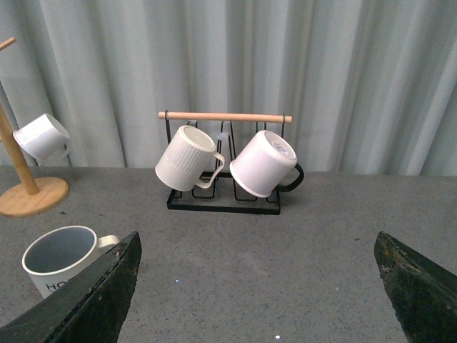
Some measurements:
Centering the tool tip on the ribbed white mug @ x=191, y=149 calls for a sideways translation of 73 mm left.
In this image, the depth of the ribbed white mug @ x=191, y=149 is roughly 482 mm.
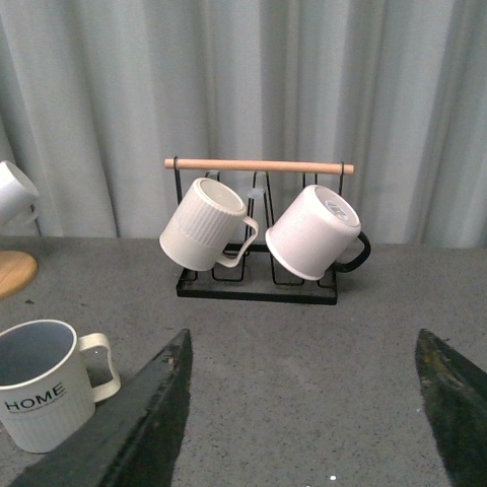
Centering the tool tip on the ribbed white mug @ x=29, y=370 calls for a sideways translation of 231 mm left.
In this image, the depth of the ribbed white mug @ x=29, y=370 is roughly 381 mm.
